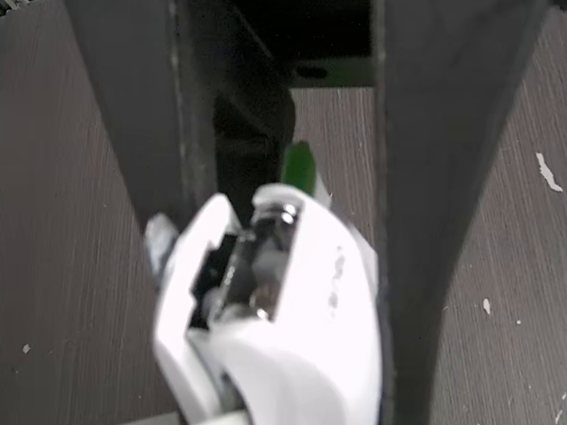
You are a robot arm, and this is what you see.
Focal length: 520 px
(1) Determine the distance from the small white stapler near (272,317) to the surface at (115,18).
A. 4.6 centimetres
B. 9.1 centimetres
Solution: A.
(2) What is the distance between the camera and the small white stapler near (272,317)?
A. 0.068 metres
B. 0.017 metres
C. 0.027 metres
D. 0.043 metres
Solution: A.
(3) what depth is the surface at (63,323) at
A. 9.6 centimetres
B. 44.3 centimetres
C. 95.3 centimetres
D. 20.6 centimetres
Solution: B.
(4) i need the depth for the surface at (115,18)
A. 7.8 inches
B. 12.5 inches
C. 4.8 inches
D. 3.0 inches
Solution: D.
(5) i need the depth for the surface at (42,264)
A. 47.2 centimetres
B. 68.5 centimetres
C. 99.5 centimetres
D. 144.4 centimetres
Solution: A.
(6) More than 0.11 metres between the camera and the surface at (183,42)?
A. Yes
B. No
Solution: B.
